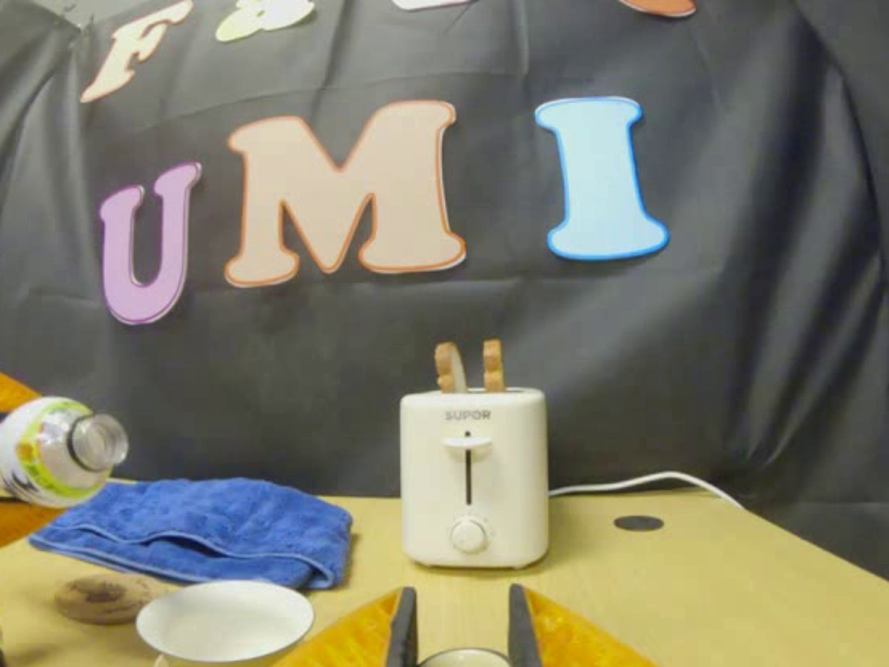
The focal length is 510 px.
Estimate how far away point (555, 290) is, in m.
0.774
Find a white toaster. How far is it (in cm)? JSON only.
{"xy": [476, 482], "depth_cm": 45.3}
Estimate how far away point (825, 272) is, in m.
0.674
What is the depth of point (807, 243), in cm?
68.7
